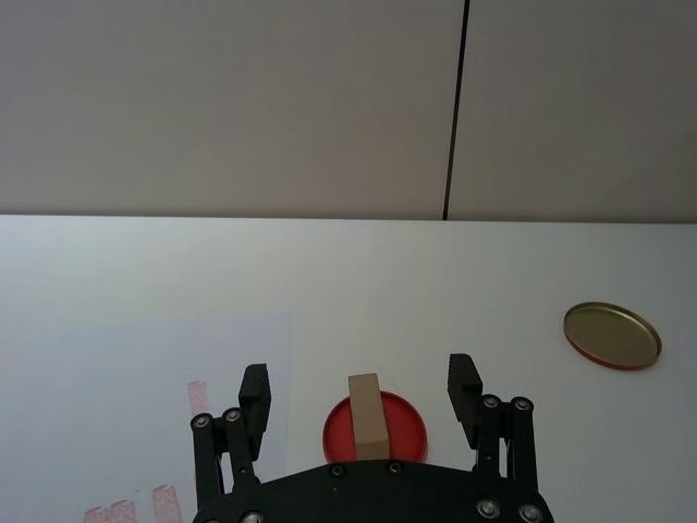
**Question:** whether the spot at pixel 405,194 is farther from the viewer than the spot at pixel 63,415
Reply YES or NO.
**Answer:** YES

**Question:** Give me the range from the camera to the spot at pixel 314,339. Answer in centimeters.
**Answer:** The spot at pixel 314,339 sits about 39.6 centimeters away.

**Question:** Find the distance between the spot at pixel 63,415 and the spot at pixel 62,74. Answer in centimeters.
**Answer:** ~35.2 centimeters

